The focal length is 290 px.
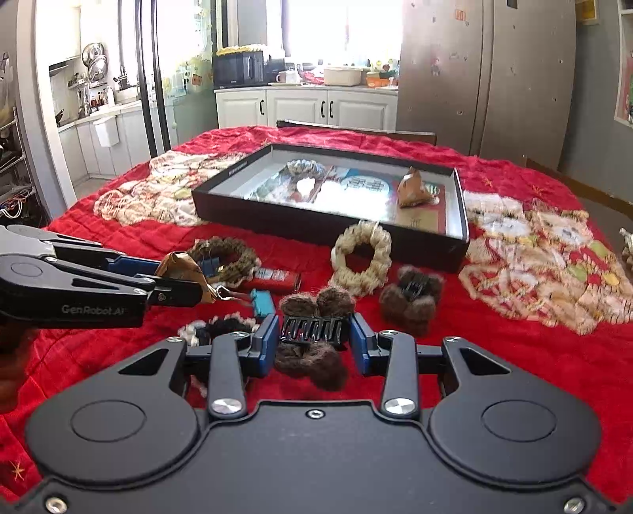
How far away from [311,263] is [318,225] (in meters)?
0.04

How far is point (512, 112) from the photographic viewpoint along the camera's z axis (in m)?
1.07

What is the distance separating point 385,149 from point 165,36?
6.464 feet

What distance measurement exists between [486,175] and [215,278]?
20.34 inches

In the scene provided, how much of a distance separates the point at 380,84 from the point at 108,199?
178.2 cm

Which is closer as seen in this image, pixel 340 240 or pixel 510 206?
pixel 340 240

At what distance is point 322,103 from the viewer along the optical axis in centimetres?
176.6

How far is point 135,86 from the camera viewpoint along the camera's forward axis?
255.6 cm

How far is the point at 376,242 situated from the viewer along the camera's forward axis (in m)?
0.26

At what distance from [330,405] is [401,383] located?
0.02m

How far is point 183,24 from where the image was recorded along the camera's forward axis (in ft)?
5.21

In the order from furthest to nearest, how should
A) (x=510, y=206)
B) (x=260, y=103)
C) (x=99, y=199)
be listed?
(x=260, y=103), (x=99, y=199), (x=510, y=206)

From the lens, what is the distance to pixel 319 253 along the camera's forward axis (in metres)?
0.31

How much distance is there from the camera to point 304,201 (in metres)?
0.39

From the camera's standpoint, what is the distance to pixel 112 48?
2.41 m

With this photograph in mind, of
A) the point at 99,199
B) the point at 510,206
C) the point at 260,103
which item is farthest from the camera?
the point at 260,103

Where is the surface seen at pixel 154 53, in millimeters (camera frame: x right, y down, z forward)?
(-1038, -1264, 1376)

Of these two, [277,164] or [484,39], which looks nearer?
[277,164]

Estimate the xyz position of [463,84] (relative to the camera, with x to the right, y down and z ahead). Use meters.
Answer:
(0.707, -0.783, 1.107)

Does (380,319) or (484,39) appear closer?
(380,319)

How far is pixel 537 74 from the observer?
911mm

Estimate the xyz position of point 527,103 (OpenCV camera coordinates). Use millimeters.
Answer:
(1028, -704, 1016)

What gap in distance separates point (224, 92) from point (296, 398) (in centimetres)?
227.1
